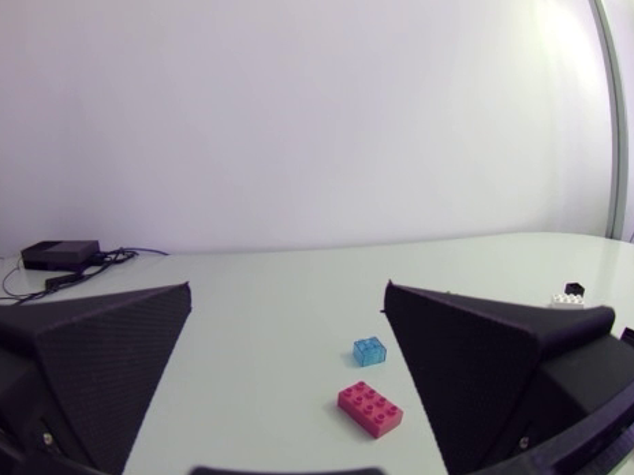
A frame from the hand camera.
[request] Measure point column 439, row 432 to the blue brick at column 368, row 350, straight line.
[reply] 11.7 in.
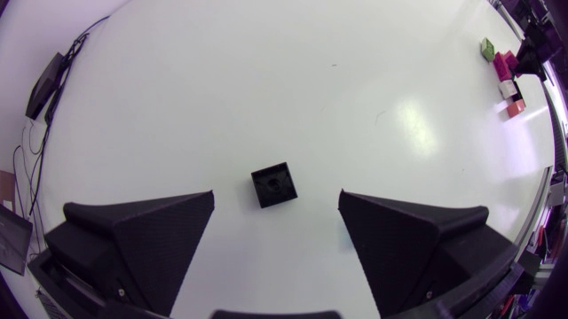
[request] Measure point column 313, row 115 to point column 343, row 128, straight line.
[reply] 1.3 in.
